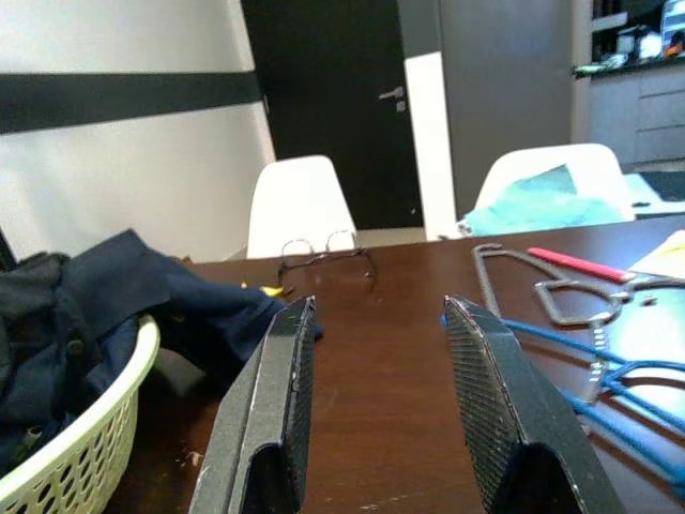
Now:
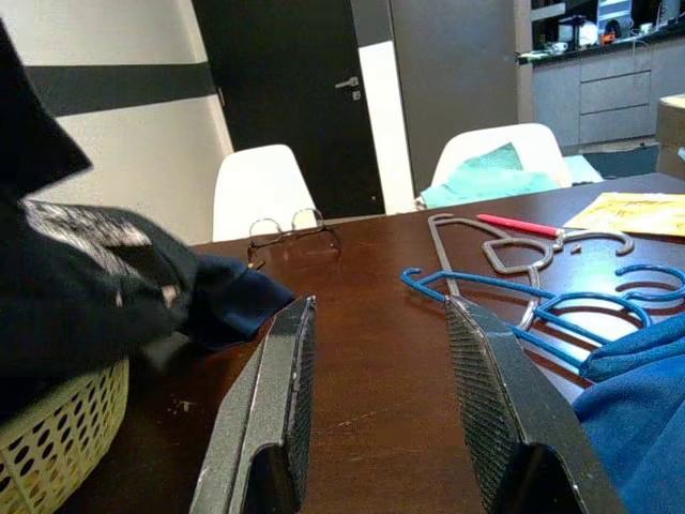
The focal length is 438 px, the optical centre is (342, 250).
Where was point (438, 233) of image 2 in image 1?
[484, 267]
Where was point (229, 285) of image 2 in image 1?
[251, 320]
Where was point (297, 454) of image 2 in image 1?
on the gripper
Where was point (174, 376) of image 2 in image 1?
[189, 417]
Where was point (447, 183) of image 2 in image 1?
[494, 206]
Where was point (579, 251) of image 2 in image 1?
[653, 302]
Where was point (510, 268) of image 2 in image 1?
[568, 318]
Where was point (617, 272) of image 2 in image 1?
out of view
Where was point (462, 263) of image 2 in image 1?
[512, 308]
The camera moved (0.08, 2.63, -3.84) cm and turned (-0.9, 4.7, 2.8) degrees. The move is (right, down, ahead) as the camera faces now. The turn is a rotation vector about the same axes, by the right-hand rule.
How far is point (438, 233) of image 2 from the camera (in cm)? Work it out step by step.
In image 1: (484, 267)
Lens distortion: small
With the camera's turn undone = (484, 267) rotated by (0.9, -4.7, -2.8) degrees = (446, 254)
Disparity in y = 254 - 233 = 21 px
Pixels from centre = 254 - 250 = 4 px
Depth = (focal length * move down - pixels from centre * move ahead) / disparity = (438 * 2.63 - 4 * (-3.84)) / 21 = (1151.94 - (-15.36)) / 21 = 1167.3 / 21 = 55.6 cm
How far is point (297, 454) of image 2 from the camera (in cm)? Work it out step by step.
In image 1: it moves with the camera, so can't triangulate
Estimated depth ~ 7.3 cm
